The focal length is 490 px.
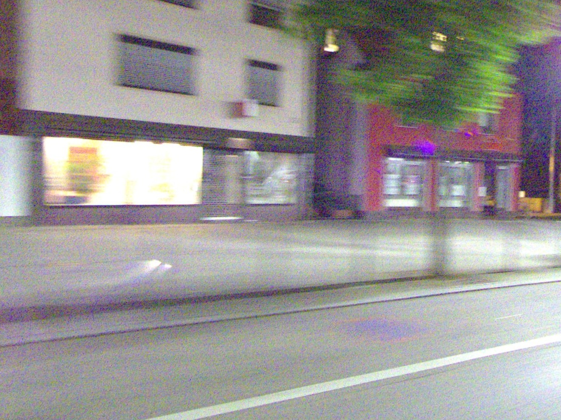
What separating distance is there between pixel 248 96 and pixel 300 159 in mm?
3518

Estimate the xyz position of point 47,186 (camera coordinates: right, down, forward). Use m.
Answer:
(-6.55, -0.66, 14.24)

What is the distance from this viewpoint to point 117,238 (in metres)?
12.1

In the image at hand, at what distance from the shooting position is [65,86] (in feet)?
46.8

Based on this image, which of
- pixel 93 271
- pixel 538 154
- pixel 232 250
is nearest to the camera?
pixel 93 271

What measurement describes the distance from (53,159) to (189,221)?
4.33m

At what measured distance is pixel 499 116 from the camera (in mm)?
23107

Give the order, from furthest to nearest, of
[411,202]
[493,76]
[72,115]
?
[411,202] > [72,115] > [493,76]

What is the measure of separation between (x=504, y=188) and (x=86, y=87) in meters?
19.2

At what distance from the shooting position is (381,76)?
6954 millimetres

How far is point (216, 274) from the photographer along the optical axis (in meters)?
8.02

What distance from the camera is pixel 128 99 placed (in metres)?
15.2

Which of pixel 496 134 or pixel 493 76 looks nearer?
pixel 493 76

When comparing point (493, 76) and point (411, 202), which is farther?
point (411, 202)

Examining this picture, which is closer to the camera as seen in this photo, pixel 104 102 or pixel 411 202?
pixel 104 102

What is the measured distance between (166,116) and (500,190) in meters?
17.1

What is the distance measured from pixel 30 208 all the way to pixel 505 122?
20.7m

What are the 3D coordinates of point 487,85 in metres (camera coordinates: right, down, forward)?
(3.27, -1.90, 7.43)

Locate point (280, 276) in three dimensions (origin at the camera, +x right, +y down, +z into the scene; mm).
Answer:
(16, 1021, 7819)

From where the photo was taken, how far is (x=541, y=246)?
12.8 metres

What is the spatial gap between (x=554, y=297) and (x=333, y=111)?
1631 cm

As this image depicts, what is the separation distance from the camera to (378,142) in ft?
67.9

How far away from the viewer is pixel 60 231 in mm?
12855
